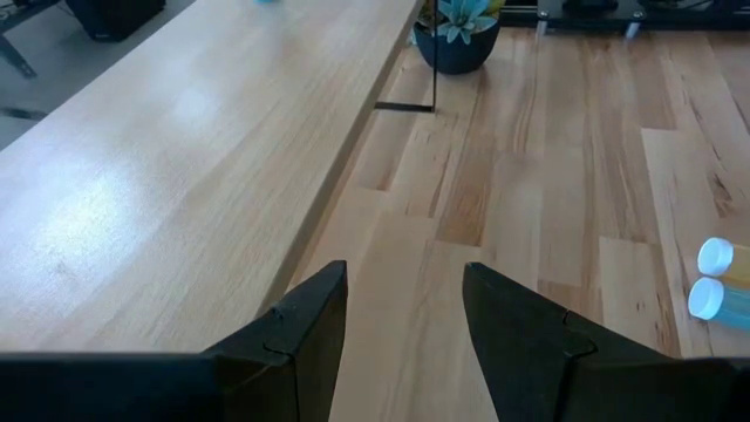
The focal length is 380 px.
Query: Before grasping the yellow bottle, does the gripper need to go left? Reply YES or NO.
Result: NO
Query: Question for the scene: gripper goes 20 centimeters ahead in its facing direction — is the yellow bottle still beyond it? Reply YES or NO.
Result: NO
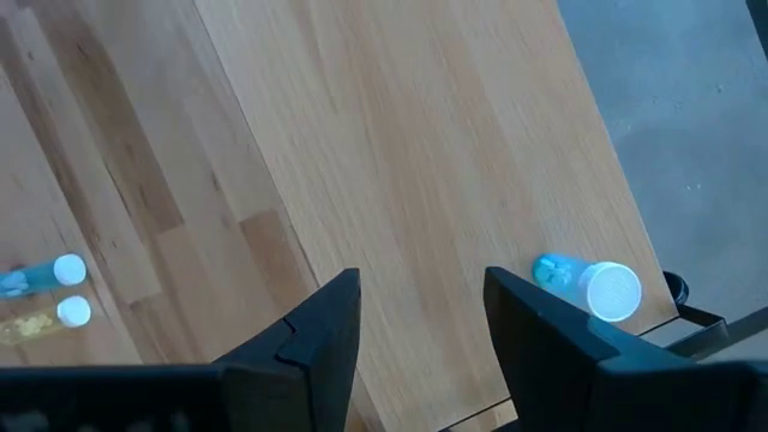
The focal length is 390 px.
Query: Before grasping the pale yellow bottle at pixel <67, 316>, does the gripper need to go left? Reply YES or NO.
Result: YES
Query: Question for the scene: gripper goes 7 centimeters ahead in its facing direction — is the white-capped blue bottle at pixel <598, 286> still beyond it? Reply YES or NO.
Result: NO
